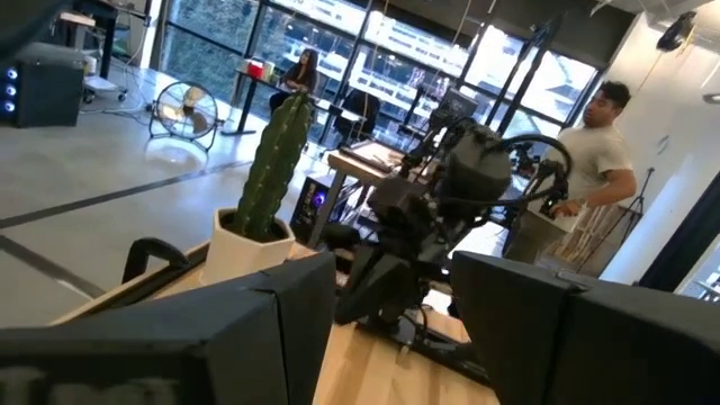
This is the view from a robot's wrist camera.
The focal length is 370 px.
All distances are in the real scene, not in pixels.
straight-line distance the spot at pixel column 89, row 156 to the spot at pixel column 671, row 186: 5.28 metres.
the spot at pixel column 303, row 196 depth from viewpoint: 2.60 metres.
the spot at pixel column 89, row 156 depth: 2.67 metres.
3D distance between the spot at pixel column 381, row 45 and the spot at pixel column 303, row 196: 2.49 metres.
lens-to-spot at pixel column 528, row 32 distance: 4.06 metres.
which farther the spot at pixel column 376, row 171 vs the spot at pixel column 381, row 45: The spot at pixel column 381, row 45.
est. distance the spot at pixel column 528, row 32 to the spot at pixel column 376, row 171: 3.25 metres.
